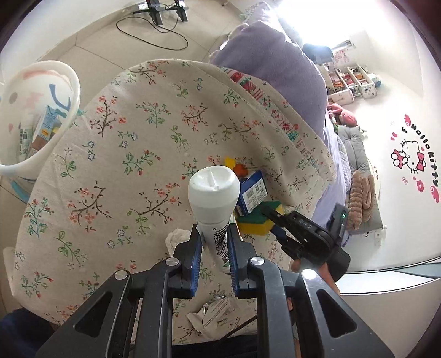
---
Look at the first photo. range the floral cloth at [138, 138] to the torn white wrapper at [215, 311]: 301 mm
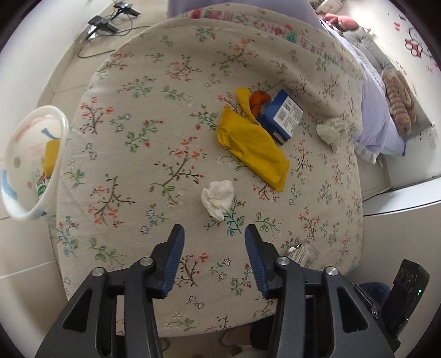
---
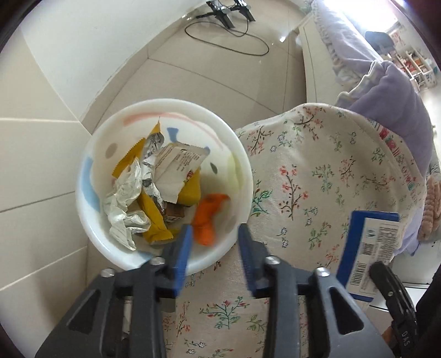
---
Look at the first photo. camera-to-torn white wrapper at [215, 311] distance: 232 mm
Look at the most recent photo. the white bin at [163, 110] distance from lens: 179 mm
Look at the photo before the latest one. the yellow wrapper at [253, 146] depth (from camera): 220 mm
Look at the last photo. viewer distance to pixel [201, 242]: 175 mm
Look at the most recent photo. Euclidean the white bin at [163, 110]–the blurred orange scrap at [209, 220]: 141 mm
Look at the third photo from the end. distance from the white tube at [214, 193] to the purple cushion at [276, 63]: 274 mm
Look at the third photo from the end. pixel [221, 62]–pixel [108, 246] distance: 340 mm
